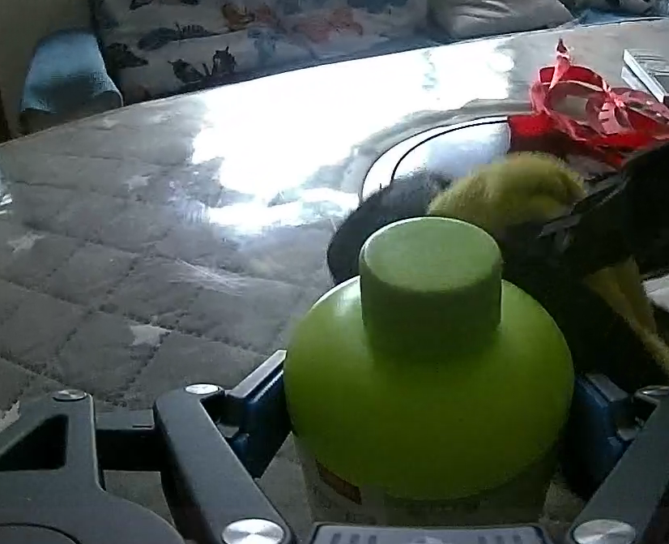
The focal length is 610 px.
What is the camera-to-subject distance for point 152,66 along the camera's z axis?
153.8 centimetres

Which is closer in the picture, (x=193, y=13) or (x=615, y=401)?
(x=615, y=401)

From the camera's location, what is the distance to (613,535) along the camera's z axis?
0.196 feet

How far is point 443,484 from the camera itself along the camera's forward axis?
0.344 feet

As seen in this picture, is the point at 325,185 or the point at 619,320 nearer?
the point at 619,320

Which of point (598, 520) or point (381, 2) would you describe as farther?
point (381, 2)

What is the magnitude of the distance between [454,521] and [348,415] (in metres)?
0.030

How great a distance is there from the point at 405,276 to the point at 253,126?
40.9 centimetres

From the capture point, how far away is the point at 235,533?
0.218 feet

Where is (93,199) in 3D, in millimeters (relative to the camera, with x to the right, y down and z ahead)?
(-173, -47, 403)

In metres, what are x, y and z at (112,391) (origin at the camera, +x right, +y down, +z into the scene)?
(-0.099, 0.053, 0.251)

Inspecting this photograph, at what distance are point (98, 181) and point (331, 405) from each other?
1.225 feet

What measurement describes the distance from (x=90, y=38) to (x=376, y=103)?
126.6 cm

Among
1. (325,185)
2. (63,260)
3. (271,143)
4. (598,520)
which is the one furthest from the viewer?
(271,143)

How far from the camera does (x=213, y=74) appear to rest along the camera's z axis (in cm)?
156.3

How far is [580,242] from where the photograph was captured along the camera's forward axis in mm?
139

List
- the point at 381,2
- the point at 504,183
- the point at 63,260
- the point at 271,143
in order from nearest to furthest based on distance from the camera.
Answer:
the point at 504,183 < the point at 63,260 < the point at 271,143 < the point at 381,2

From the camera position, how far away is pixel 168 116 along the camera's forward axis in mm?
528

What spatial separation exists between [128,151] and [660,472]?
46.7 cm

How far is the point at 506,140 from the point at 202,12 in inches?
56.84

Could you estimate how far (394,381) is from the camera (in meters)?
0.108

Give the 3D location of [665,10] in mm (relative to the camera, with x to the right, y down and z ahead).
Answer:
(1339, -1068, 2030)

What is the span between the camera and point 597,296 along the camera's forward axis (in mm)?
142
